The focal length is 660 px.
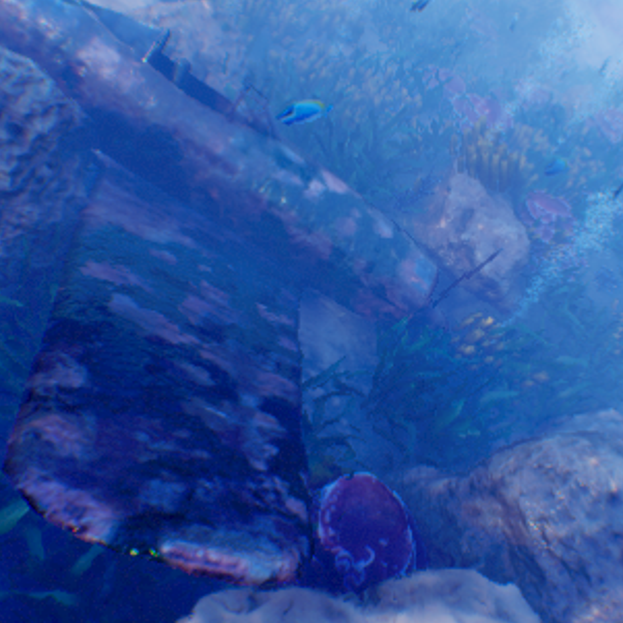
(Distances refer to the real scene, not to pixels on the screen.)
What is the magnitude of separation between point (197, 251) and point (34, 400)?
3917 millimetres

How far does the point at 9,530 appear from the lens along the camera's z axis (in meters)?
5.53

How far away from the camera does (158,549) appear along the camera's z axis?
363 cm

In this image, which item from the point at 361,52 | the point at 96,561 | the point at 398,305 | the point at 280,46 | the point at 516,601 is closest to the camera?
the point at 516,601

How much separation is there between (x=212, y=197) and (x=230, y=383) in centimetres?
372

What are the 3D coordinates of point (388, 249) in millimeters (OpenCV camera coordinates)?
(1116, -878, 9177)

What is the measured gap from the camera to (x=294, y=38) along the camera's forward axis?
14687 millimetres

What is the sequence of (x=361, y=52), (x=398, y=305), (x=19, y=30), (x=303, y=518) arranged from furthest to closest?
(x=361, y=52)
(x=398, y=305)
(x=19, y=30)
(x=303, y=518)

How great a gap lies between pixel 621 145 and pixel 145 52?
10482 mm

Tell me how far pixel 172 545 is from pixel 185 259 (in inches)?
182

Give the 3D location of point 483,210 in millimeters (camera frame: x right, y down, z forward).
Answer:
(2955, -1734, 10887)

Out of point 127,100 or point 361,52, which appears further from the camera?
point 361,52

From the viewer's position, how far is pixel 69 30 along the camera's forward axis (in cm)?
820

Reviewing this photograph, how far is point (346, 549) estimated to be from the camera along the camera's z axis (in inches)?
239

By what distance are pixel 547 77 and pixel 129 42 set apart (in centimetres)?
1566

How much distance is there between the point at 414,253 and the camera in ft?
30.8

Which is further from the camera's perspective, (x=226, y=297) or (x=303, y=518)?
(x=226, y=297)

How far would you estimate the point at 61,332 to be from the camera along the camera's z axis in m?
5.32

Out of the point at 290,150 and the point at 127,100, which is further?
the point at 290,150

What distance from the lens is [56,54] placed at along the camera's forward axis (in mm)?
8270

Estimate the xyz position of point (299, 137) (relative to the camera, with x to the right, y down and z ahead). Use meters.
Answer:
(-0.14, -2.99, 11.41)

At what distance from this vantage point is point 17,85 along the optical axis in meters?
6.55

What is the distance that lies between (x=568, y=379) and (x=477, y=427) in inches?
118
